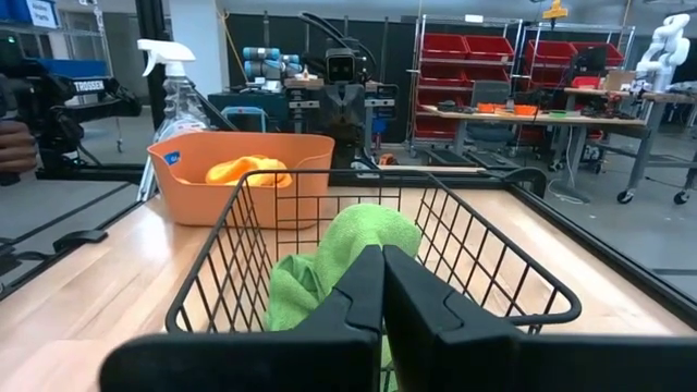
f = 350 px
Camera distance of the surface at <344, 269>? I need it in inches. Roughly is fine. 13 in
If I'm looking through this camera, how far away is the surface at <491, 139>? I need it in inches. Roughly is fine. 141 in
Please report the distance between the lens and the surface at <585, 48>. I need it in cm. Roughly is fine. 362 cm
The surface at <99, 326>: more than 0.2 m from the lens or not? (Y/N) Y
